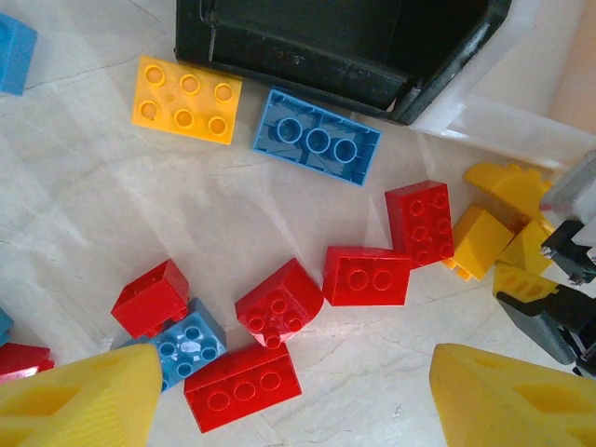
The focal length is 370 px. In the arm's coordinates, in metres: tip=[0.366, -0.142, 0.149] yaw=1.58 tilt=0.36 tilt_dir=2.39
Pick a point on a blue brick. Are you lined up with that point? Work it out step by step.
Blue brick: at (317, 137)
Where the gripper would land: (239, 243)
Offset right in the image ≈ 0.042 m
Offset up in the image ≈ 0.061 m
Image right, in the arm's axes = (cos(yaw), sin(yaw)) = (cos(1.58), sin(1.58)) = (-0.009, 1.000)
Image up, in the arm's axes = (-sin(yaw), cos(yaw)) = (-1.000, -0.009)
Move = offset right · image right + offset up · image up = 0.042 · (-0.009, 1.000) + 0.061 · (-1.000, -0.009) = (-0.061, 0.041) m
Goal = tip + move = (0.366, -0.142) + (-0.061, 0.041) = (0.305, -0.101) m
Length of the move = √((-0.061)² + 0.041²) = 0.073 m
Lined up (within 0.02 m)? 0.073 ≥ 0.02, so no
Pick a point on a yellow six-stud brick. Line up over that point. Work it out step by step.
Yellow six-stud brick: at (187, 99)
Where the gripper would land: (239, 243)
Offset right in the image ≈ -0.023 m
Offset up in the image ≈ 0.078 m
Image right, in the arm's axes = (cos(yaw), sin(yaw)) = (cos(1.58), sin(1.58)) = (-0.009, 1.000)
Image up, in the arm's axes = (-sin(yaw), cos(yaw)) = (-1.000, -0.009)
Move = offset right · image right + offset up · image up = -0.023 · (-0.009, 1.000) + 0.078 · (-1.000, -0.009) = (-0.078, -0.024) m
Goal = tip + move = (0.366, -0.142) + (-0.078, -0.024) = (0.288, -0.166) m
Length of the move = √((-0.078)² + (-0.024)²) = 0.082 m
Already lined up (within 0.02 m)? 0.082 ≥ 0.02, so no
